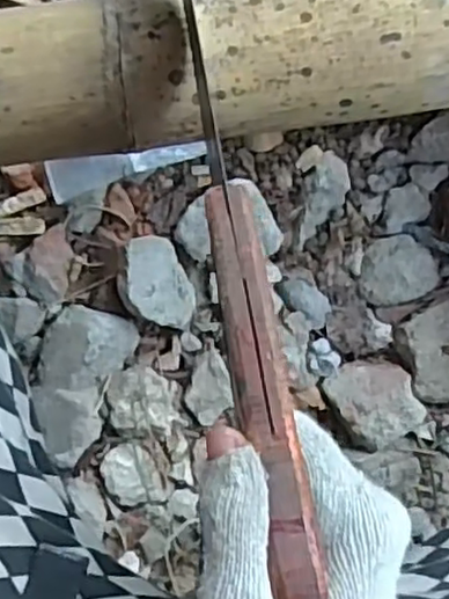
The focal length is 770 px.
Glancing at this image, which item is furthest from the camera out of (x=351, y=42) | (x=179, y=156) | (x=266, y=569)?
(x=179, y=156)

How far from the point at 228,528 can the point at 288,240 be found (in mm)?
399

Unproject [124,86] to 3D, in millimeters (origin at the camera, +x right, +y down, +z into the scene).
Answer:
(-58, -122, 433)

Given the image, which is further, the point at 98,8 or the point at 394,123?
the point at 394,123

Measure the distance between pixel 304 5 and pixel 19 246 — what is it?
0.333 m

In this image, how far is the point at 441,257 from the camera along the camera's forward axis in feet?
2.137

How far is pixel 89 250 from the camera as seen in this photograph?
660 mm

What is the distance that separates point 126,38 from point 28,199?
25.4 centimetres

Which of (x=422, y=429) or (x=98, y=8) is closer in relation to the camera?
(x=98, y=8)

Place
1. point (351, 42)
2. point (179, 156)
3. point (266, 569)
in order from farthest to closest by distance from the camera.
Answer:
point (179, 156), point (351, 42), point (266, 569)

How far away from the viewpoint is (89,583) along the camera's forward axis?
0.372 metres

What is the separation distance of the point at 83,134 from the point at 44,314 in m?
0.238

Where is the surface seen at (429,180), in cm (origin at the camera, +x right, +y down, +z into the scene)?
(17.2, -10.0, 64.2)

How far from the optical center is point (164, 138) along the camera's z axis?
0.458m

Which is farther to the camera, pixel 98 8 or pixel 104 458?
pixel 104 458

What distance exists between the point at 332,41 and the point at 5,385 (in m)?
0.262

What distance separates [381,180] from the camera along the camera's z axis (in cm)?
64.5

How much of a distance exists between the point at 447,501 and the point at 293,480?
42.9 centimetres

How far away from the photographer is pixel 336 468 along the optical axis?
31.0cm

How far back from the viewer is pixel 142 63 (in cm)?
43.0

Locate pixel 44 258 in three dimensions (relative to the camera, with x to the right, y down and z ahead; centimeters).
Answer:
(-15.2, -3.4, 64.4)

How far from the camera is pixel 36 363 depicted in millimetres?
647

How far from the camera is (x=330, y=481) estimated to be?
308mm
